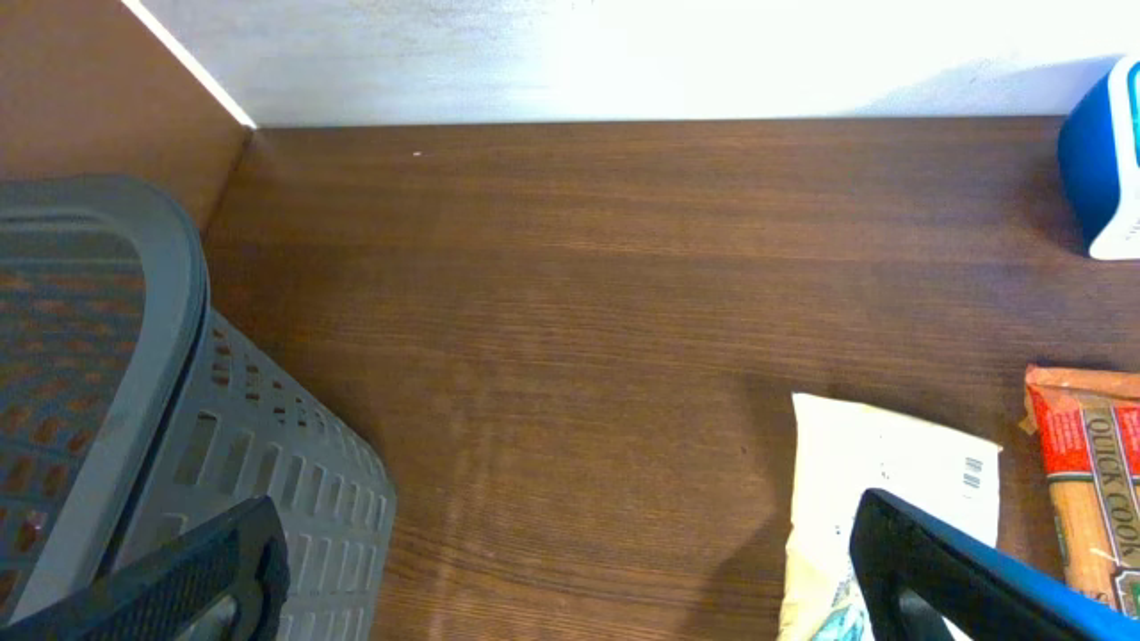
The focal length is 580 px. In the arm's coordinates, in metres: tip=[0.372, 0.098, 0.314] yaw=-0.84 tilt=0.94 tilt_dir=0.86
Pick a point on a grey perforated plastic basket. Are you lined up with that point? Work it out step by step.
Grey perforated plastic basket: pixel (136, 454)
Going straight down, the gripper lands at: (652, 594)
Offset right in the image ≈ -0.129 m
Offset up in the image ≈ 0.026 m
Image right, in the arm's axes = (cos(yaw), sin(yaw)) = (cos(-0.84), sin(-0.84)) = (0.667, -0.745)
Image up, in the arm's axes = (-sin(yaw), cos(yaw)) = (0.745, 0.667)
Move = offset right × image right + offset up × image up = -0.129 × (0.667, -0.745) + 0.026 × (0.745, 0.667) = (-0.067, 0.113) m
New position = tip + move = (0.372, 0.098) + (-0.067, 0.113) = (0.305, 0.211) m
Length of the move = √((-0.067)² + 0.113²) = 0.131 m
Lined up (within 0.02 m)? 0.131 ≥ 0.02, so no
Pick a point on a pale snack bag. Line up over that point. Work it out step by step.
Pale snack bag: pixel (868, 447)
Going straight down, the gripper lands at: (652, 594)
Offset right in the image ≈ 0.137 m
Offset up in the image ≈ 0.080 m
Image right, in the arm's axes = (cos(yaw), sin(yaw)) = (cos(-0.84), sin(-0.84)) = (0.667, -0.745)
Image up, in the arm's axes = (-sin(yaw), cos(yaw)) = (0.745, 0.667)
Move = offset right × image right + offset up × image up = 0.137 × (0.667, -0.745) + 0.080 × (0.745, 0.667) = (0.151, -0.049) m
New position = tip + move = (0.372, 0.098) + (0.151, -0.049) = (0.523, 0.049) m
Length of the move = √(0.151² + (-0.049)²) = 0.159 m
Lined up before the move (within 0.02 m)? 0.159 ≥ 0.02, so no
